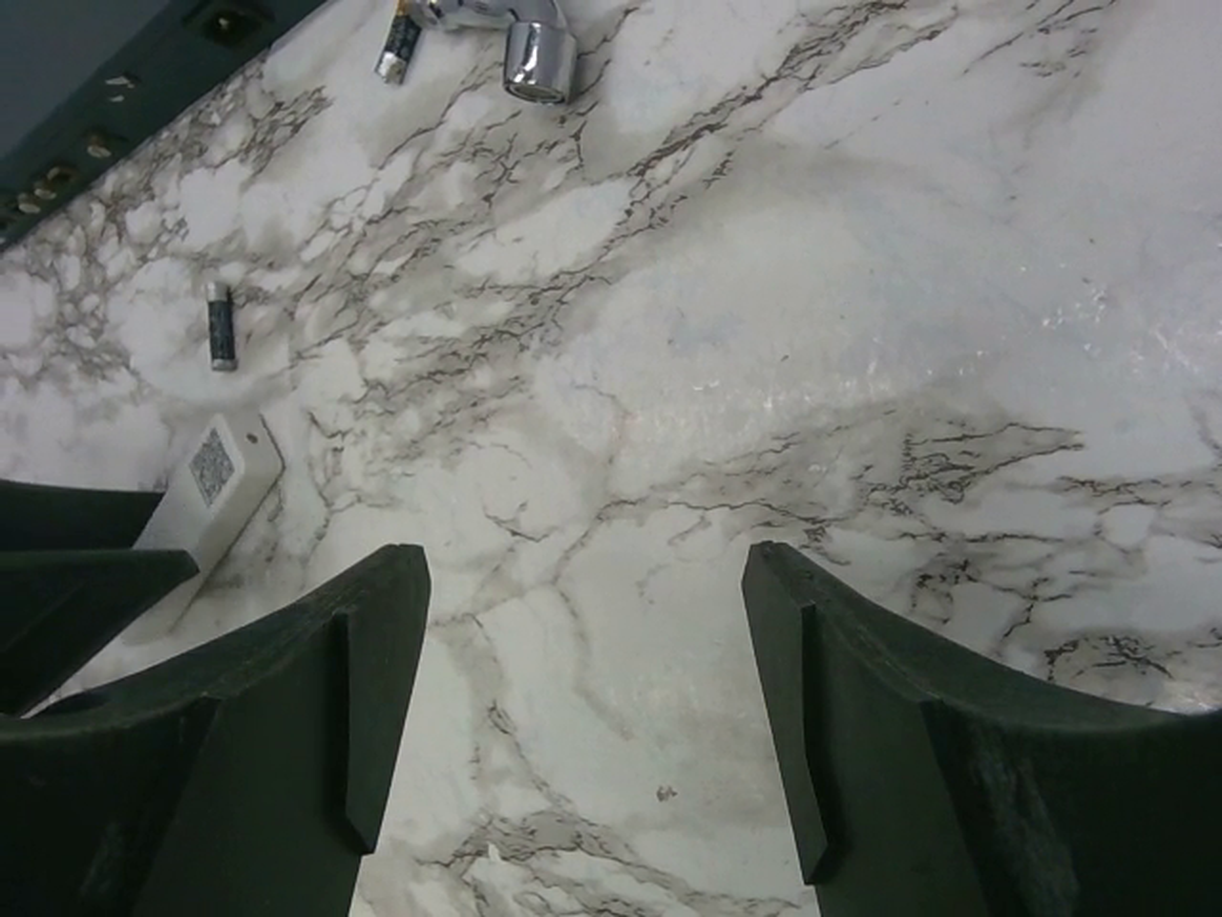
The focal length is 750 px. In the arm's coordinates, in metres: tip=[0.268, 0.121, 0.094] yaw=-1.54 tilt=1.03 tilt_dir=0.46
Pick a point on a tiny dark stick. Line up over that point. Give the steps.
Tiny dark stick: at (396, 42)
Going straight down, the gripper lands at: (753, 535)
Error right in the picture: about -0.135 m
Error up in the picture: about 0.182 m
Picture right, in the arm's axes = (cos(yaw), sin(yaw)) = (cos(-1.54), sin(-1.54)) = (0.031, -1.000)
Picture up, in the arm's axes = (-sin(yaw), cos(yaw)) = (1.000, 0.031)
Move = error right * picture right + error up * picture up = -0.135 * (0.031, -1.000) + 0.182 * (1.000, 0.031) = (0.178, 0.141) m
Goal = tip + move = (0.268, 0.121) + (0.178, 0.141) = (0.446, 0.262) m
Distance to move = sqrt(0.178^2 + 0.141^2) = 0.227 m
Lined up before the move (within 0.02 m)? 0.227 >= 0.02, so no
